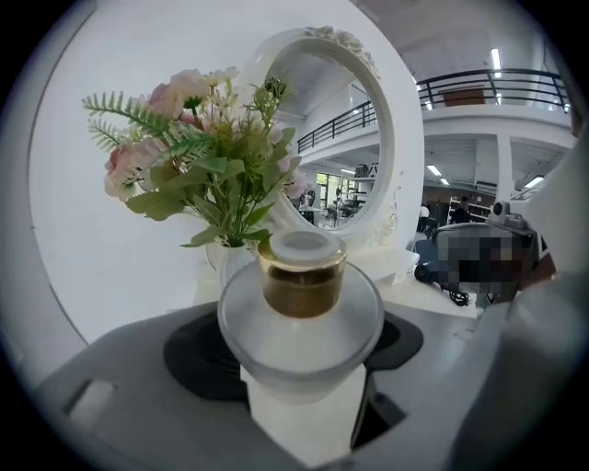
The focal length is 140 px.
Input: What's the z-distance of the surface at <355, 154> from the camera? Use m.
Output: I'd estimate 3.365 m.
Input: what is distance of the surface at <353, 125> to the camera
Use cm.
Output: The camera is 307.4 cm from the surface at <353, 125>.
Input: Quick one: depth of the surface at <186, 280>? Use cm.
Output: It's roughly 24.6 cm from the lens.
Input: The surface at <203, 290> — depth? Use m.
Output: 0.248 m.
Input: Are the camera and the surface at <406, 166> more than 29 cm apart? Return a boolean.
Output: True
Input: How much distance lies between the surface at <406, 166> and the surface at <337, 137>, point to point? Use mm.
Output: About 4082 mm apart.
